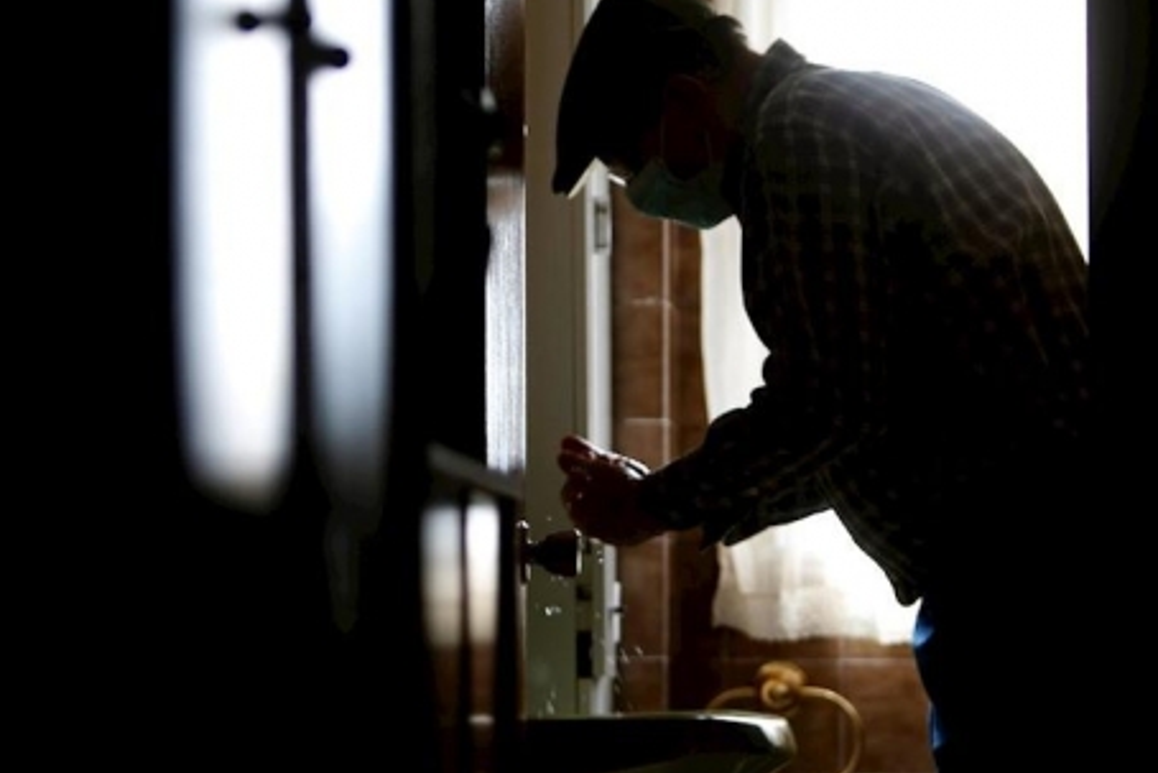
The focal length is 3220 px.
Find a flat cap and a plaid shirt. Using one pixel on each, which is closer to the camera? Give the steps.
Flat cap: pixel (623, 67), depth ≈ 325.7 cm
Plaid shirt: pixel (891, 327), depth ≈ 294.6 cm
Depths: 294.6 < 325.7
Closer to the camera: plaid shirt
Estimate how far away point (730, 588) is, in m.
4.875
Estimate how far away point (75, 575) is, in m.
1.892
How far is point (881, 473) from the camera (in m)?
2.937
